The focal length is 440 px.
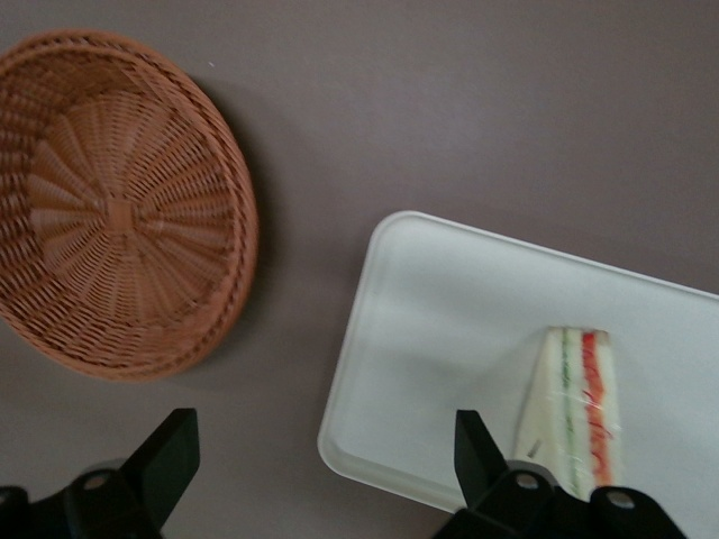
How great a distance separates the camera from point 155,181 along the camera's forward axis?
39.2 cm

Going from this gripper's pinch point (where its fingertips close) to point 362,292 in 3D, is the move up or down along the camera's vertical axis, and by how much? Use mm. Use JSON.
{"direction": "up", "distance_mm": 37}

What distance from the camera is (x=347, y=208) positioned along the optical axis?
0.381 m

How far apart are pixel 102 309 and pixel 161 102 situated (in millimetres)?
209

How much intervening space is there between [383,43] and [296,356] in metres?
0.286

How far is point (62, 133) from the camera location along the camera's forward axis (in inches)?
15.72

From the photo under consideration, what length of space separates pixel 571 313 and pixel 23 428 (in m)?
0.599

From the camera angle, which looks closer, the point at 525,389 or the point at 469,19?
the point at 469,19

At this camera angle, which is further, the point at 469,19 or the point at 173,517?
the point at 173,517

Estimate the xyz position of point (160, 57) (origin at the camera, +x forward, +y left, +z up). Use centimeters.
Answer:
(32.3, 15.1, 16.3)

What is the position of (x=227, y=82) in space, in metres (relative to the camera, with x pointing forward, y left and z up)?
(0.375, 0.117, 0.167)

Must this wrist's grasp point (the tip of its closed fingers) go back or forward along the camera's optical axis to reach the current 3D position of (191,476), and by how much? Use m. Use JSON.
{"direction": "back", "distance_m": 0.021}

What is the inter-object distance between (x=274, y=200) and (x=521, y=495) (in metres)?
0.335

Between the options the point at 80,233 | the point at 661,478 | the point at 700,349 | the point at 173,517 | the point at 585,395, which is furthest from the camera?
the point at 173,517

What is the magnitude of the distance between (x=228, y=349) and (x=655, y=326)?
38.2 cm

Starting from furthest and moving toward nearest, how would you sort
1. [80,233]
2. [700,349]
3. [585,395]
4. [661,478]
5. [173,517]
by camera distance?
[173,517] > [80,233] > [661,478] > [700,349] > [585,395]

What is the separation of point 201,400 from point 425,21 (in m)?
0.407

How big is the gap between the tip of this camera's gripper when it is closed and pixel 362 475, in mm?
302

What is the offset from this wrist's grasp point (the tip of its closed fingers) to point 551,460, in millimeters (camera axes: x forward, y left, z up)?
(150, -148, -82)

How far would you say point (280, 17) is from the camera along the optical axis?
0.358 metres

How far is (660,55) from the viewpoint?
1.044 feet

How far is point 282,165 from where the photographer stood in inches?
15.05

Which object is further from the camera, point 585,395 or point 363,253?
point 363,253

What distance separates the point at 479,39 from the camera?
0.336 meters

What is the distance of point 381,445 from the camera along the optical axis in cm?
42.2

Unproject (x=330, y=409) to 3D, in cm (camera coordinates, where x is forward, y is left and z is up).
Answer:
(42.1, 3.1, -13.0)

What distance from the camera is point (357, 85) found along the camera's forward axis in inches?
14.12
